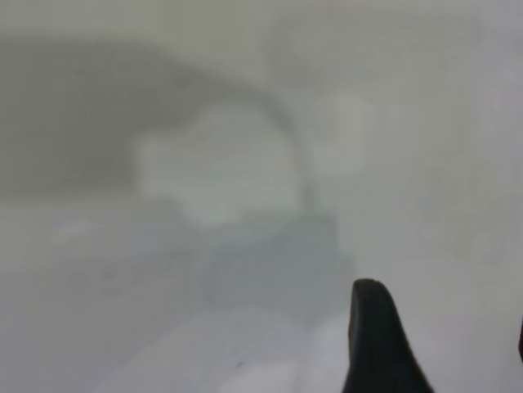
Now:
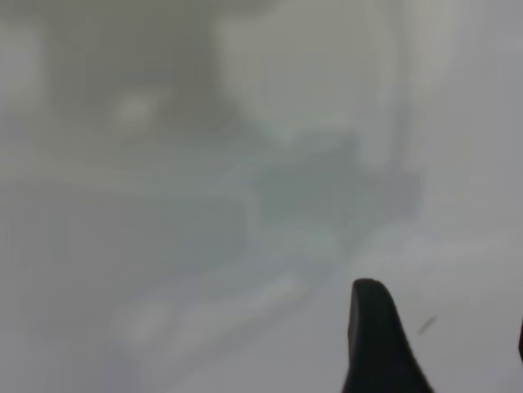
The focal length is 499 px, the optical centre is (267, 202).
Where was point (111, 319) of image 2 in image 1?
out of view
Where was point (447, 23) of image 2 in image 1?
[313, 163]
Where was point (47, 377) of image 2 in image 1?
out of view
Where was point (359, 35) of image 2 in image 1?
[233, 179]
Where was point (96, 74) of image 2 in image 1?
out of view
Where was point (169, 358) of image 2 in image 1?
out of view
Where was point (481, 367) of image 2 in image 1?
out of view
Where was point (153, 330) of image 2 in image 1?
out of view
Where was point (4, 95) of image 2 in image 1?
out of view
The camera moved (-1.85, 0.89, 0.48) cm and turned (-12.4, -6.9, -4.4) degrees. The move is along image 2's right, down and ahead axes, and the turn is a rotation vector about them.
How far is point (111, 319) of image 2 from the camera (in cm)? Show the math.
Same point in image 1: out of view, so can't triangulate
Depth by eye ~ 17.4 cm
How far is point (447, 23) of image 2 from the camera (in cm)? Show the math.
Same point in image 1: (313, 163)
Lens distortion: small
With the camera's turn undone = (313, 163) rotated by (12.4, 6.9, 4.4) degrees = (385, 55)
Shift in x = 385 - 447 = -62 px
Pixels from centre = 385 - 267 = 118 px
Depth = (focal length * move right - pixels from centre * move ahead) / shift = (499 * (-1.85) - 118 * 0.48) / (-62) = (-923.15 - 56.64) / (-62) = -979.79 / (-62) = 15.8 cm
